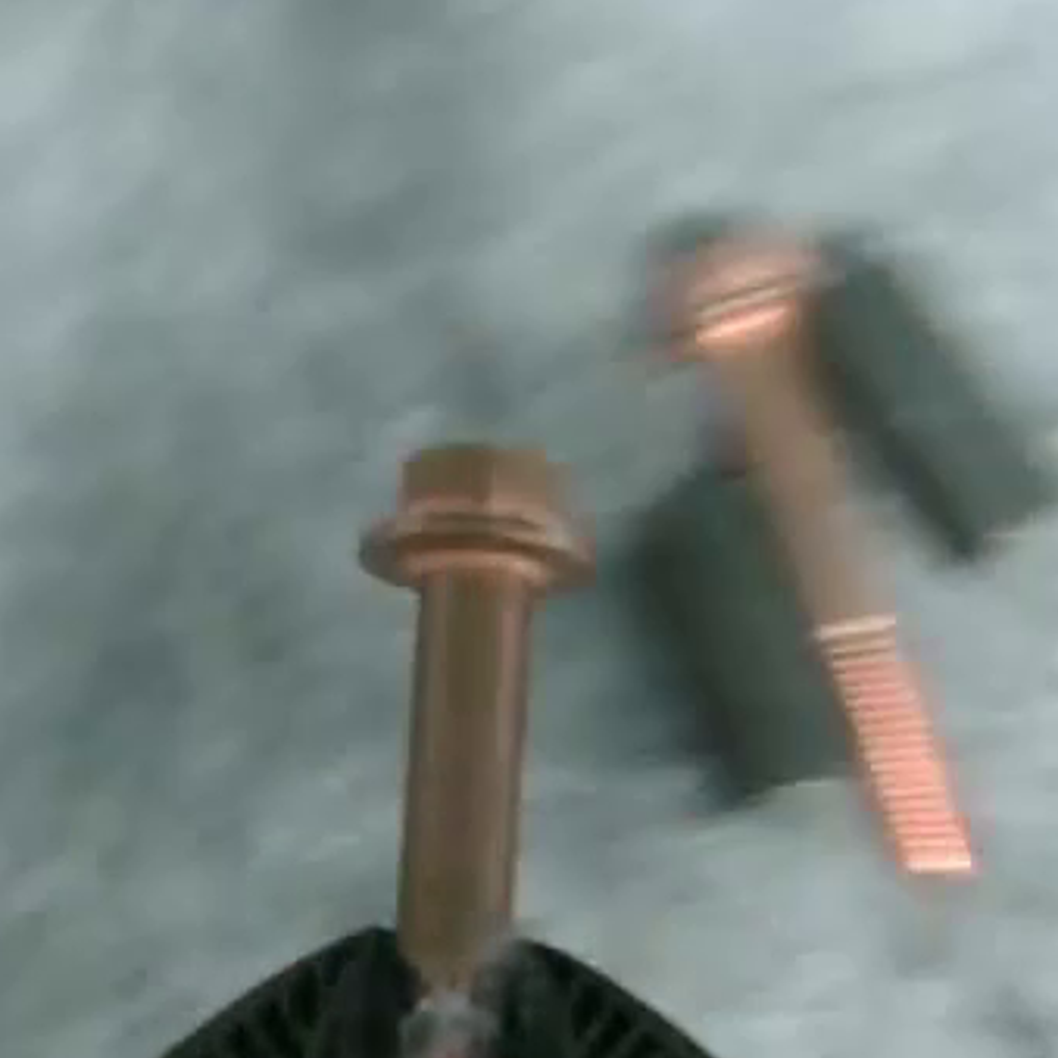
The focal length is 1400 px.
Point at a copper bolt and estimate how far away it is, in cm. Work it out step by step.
Pixel: (734, 298)
Opposite edges: (724, 237), (875, 804)
Size in pixels = √((875 - 724)² + (804 - 237)²) = 587 px
Actual size ≈ 7.0 cm
Distance from the camera = focal length · actual size / size in pixels = 1400 · 7.0 / 587 = 16.7 cm
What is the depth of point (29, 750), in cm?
15.1
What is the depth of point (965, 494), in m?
0.161
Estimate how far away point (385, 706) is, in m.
0.155
